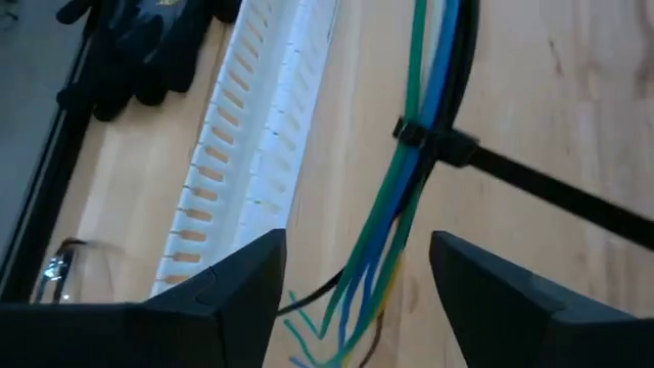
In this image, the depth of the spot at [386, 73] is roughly 23.1 cm.
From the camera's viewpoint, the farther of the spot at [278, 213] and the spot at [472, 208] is the spot at [278, 213].
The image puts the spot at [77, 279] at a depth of 27.4 cm.
